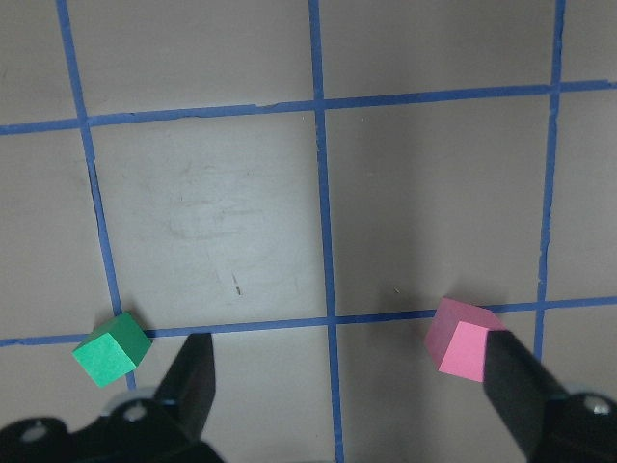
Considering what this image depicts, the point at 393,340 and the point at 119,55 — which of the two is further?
the point at 393,340

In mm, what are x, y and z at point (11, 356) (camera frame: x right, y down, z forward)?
(-351, 145, 515)

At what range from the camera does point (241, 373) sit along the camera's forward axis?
527 millimetres

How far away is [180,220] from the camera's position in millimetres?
480

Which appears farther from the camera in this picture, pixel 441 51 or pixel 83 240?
pixel 83 240

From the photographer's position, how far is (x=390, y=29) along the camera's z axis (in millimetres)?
435

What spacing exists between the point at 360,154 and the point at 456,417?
339 millimetres

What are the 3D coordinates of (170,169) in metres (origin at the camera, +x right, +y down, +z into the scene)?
(-0.151, -0.063, 0.466)

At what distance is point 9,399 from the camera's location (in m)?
0.529

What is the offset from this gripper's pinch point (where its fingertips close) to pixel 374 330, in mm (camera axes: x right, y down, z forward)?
(55, 76, 356)

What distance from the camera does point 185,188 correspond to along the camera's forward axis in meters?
0.472

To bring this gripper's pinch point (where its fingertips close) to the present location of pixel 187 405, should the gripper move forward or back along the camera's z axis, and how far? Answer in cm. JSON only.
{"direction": "back", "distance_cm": 4.2}

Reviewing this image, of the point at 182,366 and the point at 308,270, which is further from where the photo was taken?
the point at 308,270

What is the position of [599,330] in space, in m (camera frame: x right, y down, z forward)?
(0.326, 0.116, 0.518)

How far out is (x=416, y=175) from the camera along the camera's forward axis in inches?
18.54

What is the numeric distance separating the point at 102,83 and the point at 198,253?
0.194 m

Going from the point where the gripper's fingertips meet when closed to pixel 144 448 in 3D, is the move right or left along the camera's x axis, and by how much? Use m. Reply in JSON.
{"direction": "left", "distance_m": 0.044}

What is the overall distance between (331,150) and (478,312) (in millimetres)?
237

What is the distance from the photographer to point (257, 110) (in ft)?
1.485

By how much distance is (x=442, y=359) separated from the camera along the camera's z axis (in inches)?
18.31

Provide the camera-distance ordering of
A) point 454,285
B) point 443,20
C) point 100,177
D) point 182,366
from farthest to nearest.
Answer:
point 454,285 → point 100,177 → point 443,20 → point 182,366

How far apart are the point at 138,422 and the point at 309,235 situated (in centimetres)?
39.3

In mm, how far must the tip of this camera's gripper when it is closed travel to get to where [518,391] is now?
58

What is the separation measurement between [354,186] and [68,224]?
306 millimetres

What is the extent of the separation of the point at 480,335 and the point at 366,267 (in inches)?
5.29

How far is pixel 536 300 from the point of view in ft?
1.666

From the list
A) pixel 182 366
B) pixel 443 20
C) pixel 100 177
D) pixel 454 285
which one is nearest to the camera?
pixel 182 366
